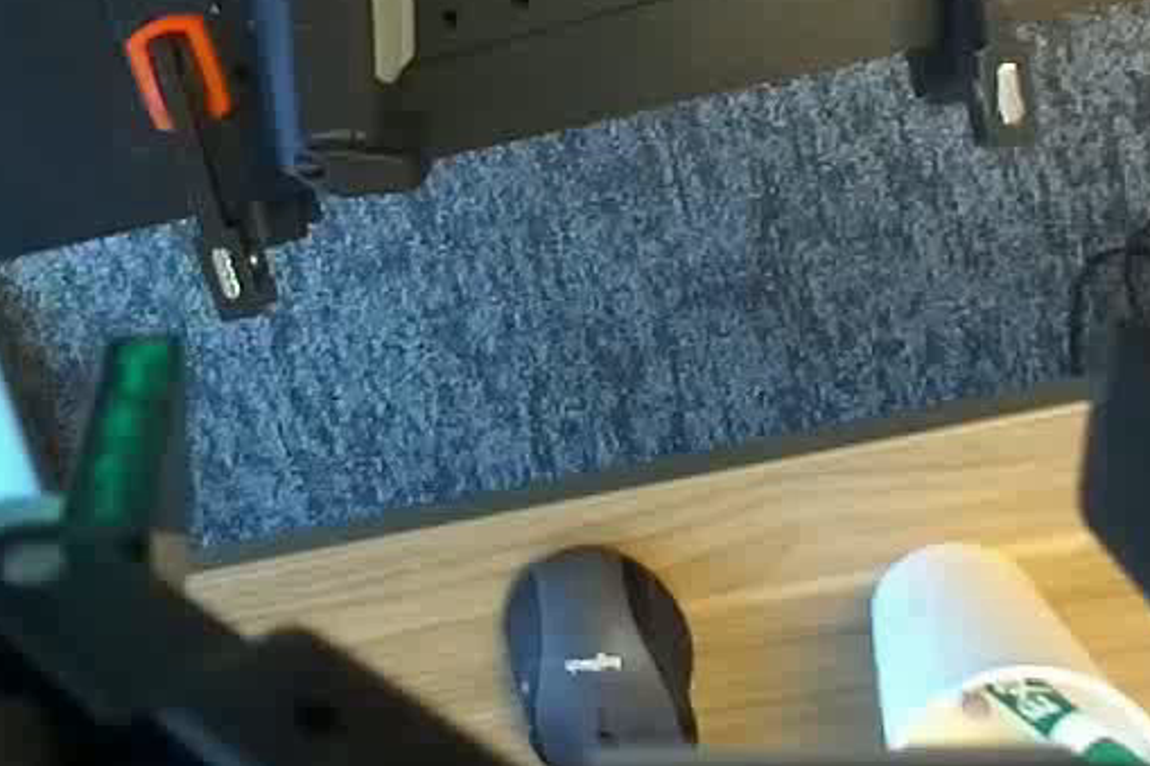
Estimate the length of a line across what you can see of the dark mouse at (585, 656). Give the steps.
Physical size ≈ 6.8 cm
Opposite edges: (511, 673), (687, 633)
Size in pixels = √((687 − 511)² + (673 − 633)²) = 180 px
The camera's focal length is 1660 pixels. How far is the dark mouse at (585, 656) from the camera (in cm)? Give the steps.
Depth = focal length × physical size ÷ size in pixels = 1660 × 6.8 ÷ 180 = 62.7 cm
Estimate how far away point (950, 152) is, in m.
1.33
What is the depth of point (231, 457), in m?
1.52
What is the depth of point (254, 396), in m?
1.49
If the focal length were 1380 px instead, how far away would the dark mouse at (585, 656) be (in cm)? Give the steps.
Depth = focal length × physical size ÷ size in pixels = 1380 × 6.8 ÷ 180 = 52.1 cm
